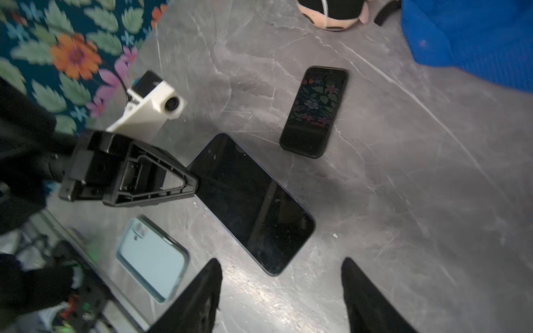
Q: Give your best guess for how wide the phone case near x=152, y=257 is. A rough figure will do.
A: Approximately 9 cm
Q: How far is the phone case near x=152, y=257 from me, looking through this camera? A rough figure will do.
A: Approximately 32 cm
